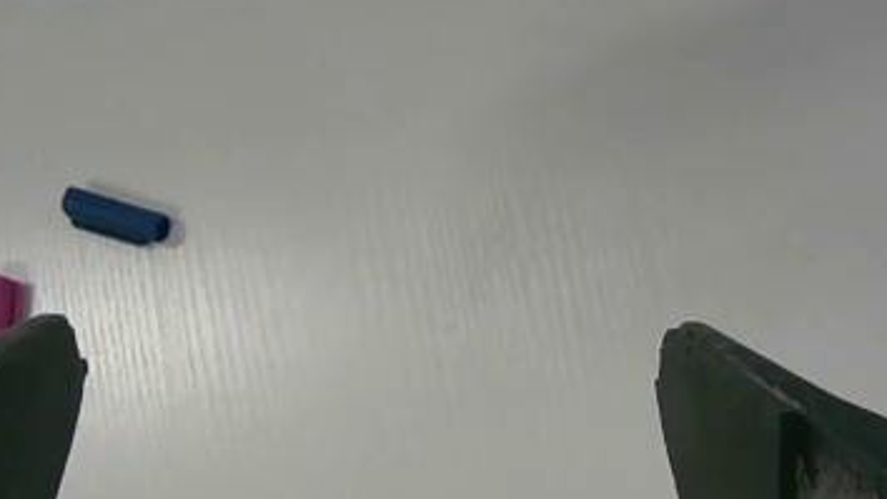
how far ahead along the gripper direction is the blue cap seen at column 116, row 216 14.5 cm along the approach axis.
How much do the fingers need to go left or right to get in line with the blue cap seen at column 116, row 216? 10.1 cm to the left, more or less.
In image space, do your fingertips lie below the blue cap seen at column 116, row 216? Yes.
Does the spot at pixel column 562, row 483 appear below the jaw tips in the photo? Yes.
